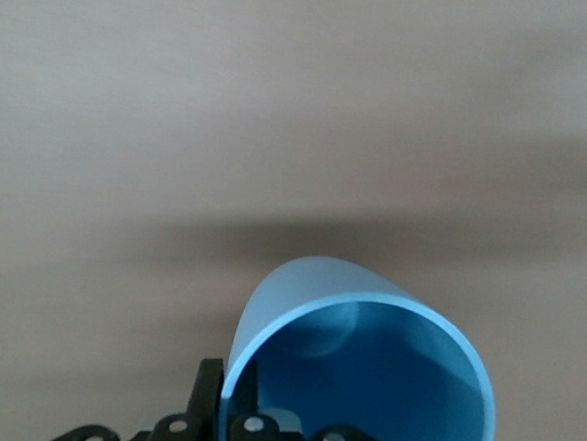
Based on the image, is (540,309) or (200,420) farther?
(540,309)

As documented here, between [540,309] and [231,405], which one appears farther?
[540,309]

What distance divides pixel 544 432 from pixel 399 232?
0.604 feet

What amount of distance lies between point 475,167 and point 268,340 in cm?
18.2

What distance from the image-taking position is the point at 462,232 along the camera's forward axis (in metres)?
0.337

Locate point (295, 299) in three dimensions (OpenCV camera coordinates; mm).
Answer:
(0, 24, 150)

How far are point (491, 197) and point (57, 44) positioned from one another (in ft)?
0.980

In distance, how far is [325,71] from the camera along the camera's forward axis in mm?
313

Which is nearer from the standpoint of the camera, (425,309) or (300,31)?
(425,309)

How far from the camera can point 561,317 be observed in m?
0.354

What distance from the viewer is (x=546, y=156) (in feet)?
1.087

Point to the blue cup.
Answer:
(365, 375)

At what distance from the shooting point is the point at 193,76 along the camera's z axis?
0.302m

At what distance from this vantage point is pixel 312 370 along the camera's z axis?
0.246m

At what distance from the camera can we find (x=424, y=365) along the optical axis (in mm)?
190

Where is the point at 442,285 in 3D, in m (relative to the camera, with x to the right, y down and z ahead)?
(0.102, 0.045, 0.341)

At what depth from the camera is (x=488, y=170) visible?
1.075ft

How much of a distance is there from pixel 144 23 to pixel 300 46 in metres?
0.099
